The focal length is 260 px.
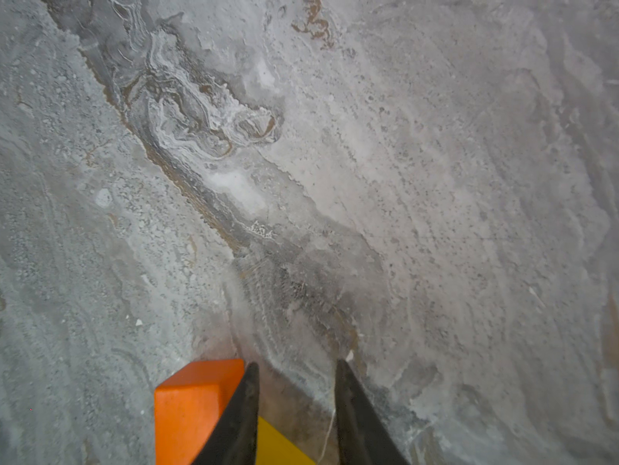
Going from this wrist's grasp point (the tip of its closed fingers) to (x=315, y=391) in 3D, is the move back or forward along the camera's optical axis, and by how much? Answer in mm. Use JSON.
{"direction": "forward", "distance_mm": 28}

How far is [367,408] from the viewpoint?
0.072 metres

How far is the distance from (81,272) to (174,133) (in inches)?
3.53

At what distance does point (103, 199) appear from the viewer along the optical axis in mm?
145

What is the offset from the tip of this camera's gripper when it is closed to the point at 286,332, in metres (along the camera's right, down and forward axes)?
(-0.009, -0.004, 0.033)

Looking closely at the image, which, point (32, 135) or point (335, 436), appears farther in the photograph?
point (32, 135)

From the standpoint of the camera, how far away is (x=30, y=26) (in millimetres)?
163

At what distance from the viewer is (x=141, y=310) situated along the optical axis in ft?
0.445

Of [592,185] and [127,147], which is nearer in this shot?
[592,185]

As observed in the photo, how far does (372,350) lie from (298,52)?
5.96 inches

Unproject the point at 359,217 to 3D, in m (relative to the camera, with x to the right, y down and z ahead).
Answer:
(0.025, -0.007, 0.131)

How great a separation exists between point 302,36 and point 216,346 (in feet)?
0.536

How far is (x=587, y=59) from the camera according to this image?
13.1 centimetres

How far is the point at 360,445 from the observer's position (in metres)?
0.064

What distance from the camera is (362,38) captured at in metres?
0.142

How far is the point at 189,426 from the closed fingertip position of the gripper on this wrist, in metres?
0.047

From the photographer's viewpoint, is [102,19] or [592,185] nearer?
[592,185]

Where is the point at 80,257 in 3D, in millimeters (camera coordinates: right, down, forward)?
(-130, 13, 142)

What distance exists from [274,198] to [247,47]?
3.35 inches

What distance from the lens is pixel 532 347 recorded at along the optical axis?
119 mm

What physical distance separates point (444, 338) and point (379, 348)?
30mm

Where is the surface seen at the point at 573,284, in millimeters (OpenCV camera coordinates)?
(118, 21, 121)

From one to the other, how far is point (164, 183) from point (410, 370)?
0.509 feet

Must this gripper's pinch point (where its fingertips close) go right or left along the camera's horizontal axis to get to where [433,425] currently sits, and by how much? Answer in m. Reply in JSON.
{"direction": "right", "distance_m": 0.058}

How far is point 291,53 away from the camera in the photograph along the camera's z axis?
0.475 ft
